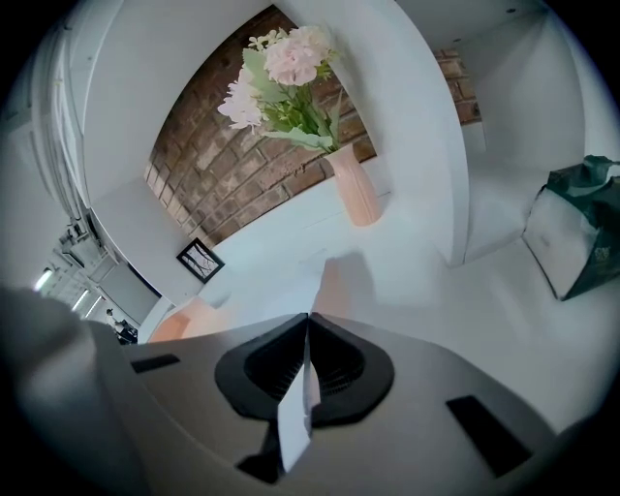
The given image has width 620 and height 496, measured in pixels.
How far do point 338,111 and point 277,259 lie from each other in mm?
290

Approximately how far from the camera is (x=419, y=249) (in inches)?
5.81

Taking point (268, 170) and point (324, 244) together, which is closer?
point (324, 244)

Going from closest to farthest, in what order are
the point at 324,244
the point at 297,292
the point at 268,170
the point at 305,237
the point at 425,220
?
the point at 425,220 → the point at 297,292 → the point at 324,244 → the point at 305,237 → the point at 268,170

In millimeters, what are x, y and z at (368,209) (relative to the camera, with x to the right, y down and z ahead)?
(94, -56, 221)

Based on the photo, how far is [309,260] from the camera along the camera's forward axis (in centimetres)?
25.4

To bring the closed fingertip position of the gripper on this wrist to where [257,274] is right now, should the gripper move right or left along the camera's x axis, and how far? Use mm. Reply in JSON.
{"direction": "left", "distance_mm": 112}

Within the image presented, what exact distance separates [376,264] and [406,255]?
38 millimetres

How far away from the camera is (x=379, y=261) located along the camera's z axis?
0.171 meters

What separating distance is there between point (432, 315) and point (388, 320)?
38 mm

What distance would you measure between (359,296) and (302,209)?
9.94 inches

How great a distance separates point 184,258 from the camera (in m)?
0.447

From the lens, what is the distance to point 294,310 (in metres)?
0.174

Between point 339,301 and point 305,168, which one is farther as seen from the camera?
point 305,168

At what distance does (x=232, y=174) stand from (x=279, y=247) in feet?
0.899

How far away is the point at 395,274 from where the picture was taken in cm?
14.4

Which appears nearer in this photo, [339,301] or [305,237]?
[339,301]

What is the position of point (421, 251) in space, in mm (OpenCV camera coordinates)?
(129, 8, 144)

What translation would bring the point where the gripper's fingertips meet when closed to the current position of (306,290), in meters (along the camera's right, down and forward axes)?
(0.003, 0.009, 0.087)

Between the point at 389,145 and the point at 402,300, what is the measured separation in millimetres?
187

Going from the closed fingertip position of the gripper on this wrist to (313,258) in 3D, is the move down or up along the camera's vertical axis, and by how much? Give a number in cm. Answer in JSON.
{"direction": "up", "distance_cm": 3.0}

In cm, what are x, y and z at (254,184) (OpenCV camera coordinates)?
(-16.6, -18.1, 40.6)

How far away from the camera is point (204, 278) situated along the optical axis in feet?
1.635

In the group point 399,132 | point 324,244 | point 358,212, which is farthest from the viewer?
point 324,244

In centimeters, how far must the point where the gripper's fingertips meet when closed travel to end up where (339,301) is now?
6.5

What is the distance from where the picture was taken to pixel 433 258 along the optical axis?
0.129 meters

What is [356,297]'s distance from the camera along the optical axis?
0.150 m
